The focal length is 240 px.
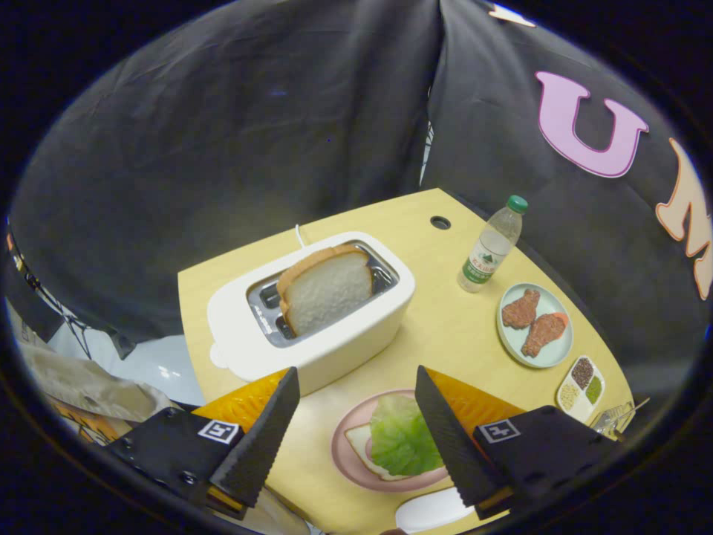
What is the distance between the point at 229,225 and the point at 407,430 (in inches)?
27.03

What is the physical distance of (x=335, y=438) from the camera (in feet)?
0.80

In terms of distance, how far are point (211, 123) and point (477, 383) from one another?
2.624ft

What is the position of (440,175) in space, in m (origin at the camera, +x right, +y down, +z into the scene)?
(0.282, -0.365, 0.748)

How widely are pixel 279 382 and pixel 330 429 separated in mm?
244

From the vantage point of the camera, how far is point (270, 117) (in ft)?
1.47

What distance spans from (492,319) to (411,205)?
0.41 meters

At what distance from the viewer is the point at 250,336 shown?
198mm

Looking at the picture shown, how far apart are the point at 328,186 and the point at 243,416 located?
0.70 m

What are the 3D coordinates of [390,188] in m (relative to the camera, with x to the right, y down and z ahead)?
(0.117, -0.324, 0.820)

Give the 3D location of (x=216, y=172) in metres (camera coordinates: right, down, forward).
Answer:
(-0.347, -0.273, 0.485)

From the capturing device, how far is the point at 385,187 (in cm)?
80.8

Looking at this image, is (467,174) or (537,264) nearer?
(537,264)

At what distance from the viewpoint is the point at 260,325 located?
0.21 m

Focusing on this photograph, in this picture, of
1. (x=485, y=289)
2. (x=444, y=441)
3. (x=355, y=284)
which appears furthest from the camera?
(x=485, y=289)

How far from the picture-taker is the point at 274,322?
21.6 centimetres

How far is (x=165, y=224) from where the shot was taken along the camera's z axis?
498 mm

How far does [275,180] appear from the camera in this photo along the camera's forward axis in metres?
0.59

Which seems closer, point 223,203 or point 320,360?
point 320,360

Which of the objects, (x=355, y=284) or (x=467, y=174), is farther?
(x=467, y=174)

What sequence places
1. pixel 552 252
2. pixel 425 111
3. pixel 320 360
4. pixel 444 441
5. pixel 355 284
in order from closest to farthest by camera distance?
pixel 444 441
pixel 320 360
pixel 355 284
pixel 552 252
pixel 425 111

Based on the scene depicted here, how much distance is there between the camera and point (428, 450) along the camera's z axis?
222 mm

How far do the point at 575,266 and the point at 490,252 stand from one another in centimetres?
37.5
